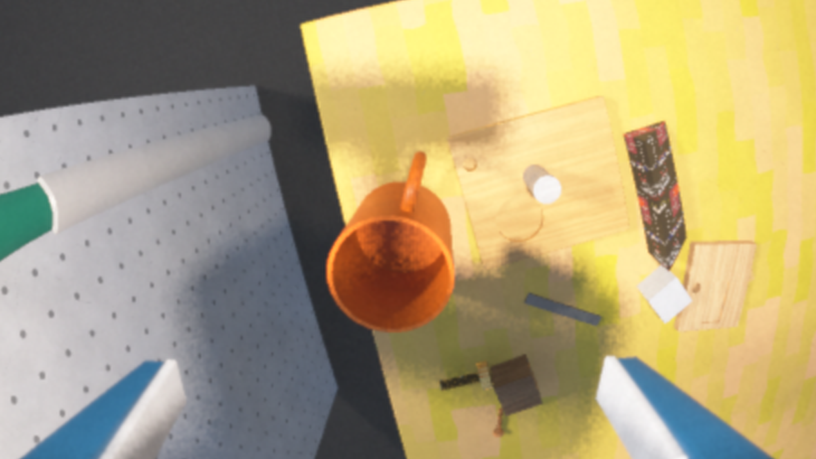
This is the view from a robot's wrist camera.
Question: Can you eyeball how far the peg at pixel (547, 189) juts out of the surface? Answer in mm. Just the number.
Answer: 51

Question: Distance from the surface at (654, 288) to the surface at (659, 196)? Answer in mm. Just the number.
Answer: 97

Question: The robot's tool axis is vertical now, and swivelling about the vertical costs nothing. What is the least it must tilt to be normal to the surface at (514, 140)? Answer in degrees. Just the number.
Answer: 0

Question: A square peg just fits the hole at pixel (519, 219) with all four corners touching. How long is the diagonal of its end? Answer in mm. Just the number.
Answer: 42

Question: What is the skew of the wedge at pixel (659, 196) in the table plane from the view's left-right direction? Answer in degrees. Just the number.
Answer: 70

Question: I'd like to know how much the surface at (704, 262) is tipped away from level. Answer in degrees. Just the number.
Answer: 0

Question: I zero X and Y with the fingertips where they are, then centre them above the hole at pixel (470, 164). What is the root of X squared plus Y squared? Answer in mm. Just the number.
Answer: 35

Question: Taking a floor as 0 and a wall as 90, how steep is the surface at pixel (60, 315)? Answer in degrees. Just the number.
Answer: 90

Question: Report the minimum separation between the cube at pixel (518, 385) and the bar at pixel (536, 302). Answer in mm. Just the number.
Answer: 52

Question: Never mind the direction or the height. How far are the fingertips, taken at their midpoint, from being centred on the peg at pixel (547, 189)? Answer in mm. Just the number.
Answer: 91

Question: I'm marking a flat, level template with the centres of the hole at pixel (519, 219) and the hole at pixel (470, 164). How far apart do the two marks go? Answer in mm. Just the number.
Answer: 64

